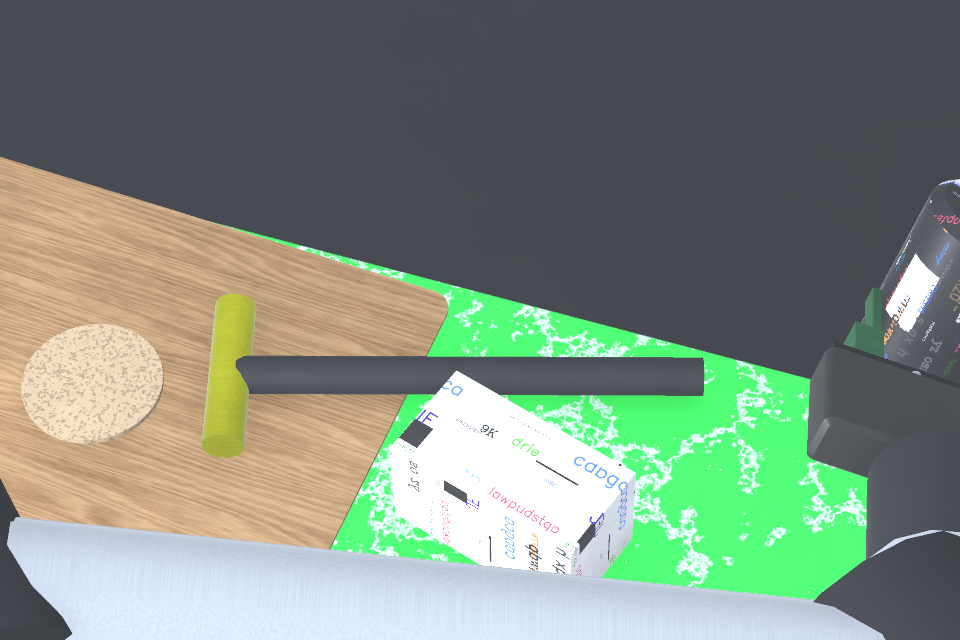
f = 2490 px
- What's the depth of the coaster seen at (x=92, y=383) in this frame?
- 1.61 m
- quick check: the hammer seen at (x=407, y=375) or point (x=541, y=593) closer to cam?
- point (x=541, y=593)
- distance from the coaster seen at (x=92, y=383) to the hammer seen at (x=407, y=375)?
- 0.21 m
